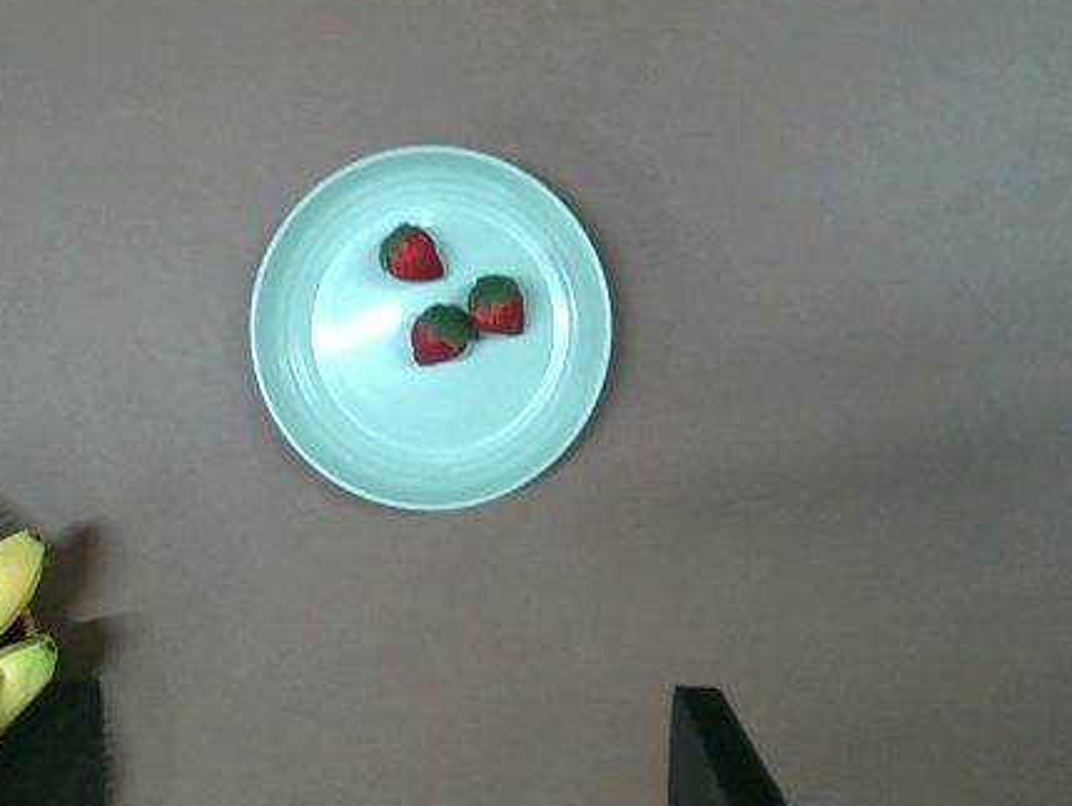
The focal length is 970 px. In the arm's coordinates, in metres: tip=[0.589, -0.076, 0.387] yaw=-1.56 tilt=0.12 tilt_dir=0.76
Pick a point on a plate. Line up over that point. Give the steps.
Plate: at (367, 412)
Going straight down, the gripper lands at: (489, 487)
Offset right in the picture ≈ -0.069 m
Offset up in the picture ≈ 0.042 m
Picture right, in the arm's axes = (cos(yaw), sin(yaw)) = (cos(-1.56), sin(-1.56)) = (0.011, -1.000)
Picture up, in the arm's axes = (-sin(yaw), cos(yaw)) = (1.000, 0.011)
Move = offset right × picture right + offset up × picture up = -0.069 × (0.011, -1.000) + 0.042 × (1.000, 0.011) = (0.041, 0.069) m
Target = tip + move = (0.589, -0.076) + (0.041, 0.069) = (0.630, -0.007) m
Length of the move = √(0.041² + 0.069²) = 0.080 m
Lined up already (within 0.02 m)? 0.080 ≥ 0.02, so no
